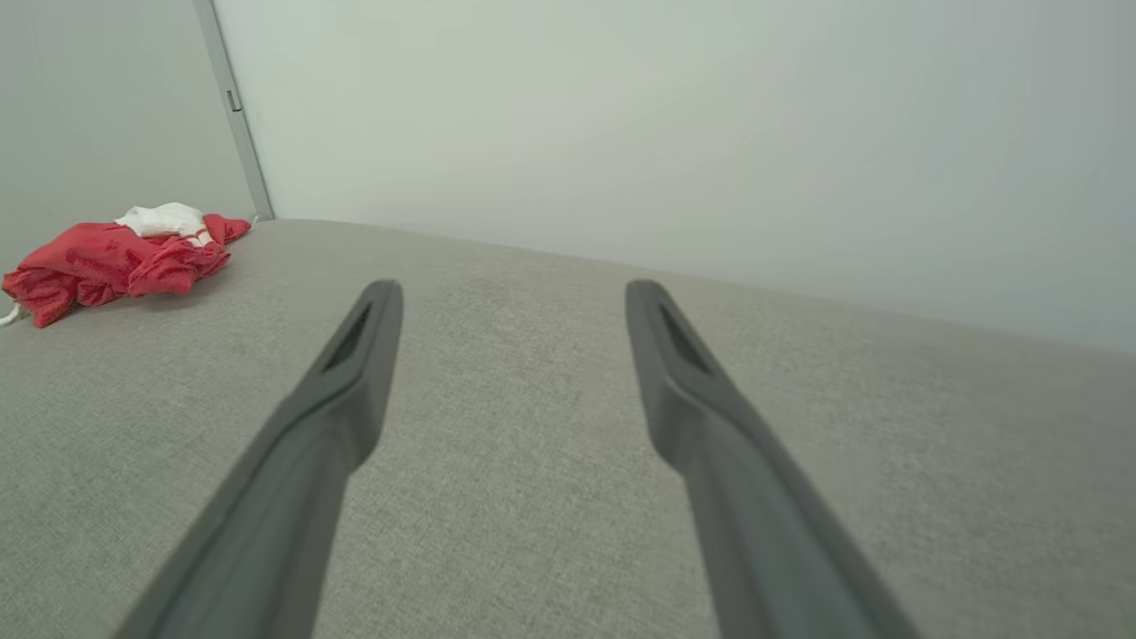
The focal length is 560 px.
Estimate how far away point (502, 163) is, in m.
0.747
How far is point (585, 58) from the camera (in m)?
0.633
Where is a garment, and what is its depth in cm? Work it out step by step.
Pixel: (96, 266)
Edges: (111, 223), (129, 295)
Apparent size = √((129 − 111)² + (295 − 223)²) = 74 px
Actual size ≈ 6.2 cm
Distance = focal length × actual size / apparent size = 560 × 6.2 / 74 = 46.9 cm
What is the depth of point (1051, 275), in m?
0.482
